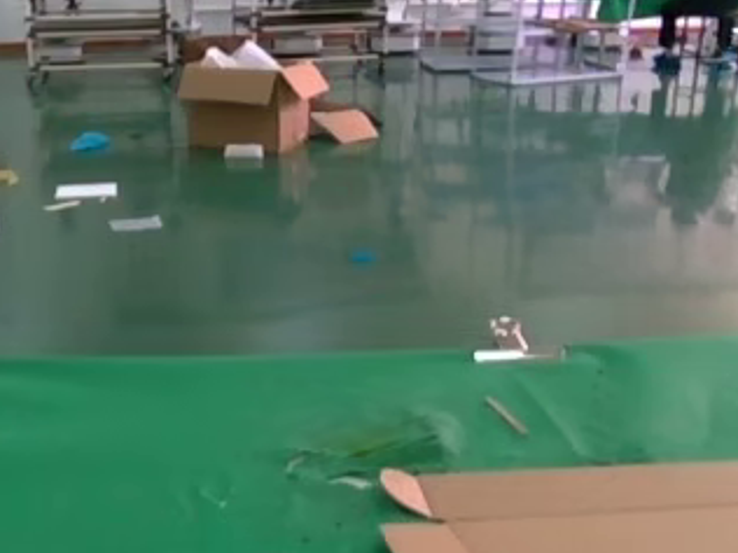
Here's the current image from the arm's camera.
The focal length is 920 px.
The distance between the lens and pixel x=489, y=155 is 13.3 ft.
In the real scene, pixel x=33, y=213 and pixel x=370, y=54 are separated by 10.0 ft, point to point.
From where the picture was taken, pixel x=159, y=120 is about 14.9 ft away.
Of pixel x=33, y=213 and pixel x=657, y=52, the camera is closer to pixel x=33, y=213.
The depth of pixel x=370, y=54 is 18.8 ft.
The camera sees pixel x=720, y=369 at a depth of 2.7 ft.
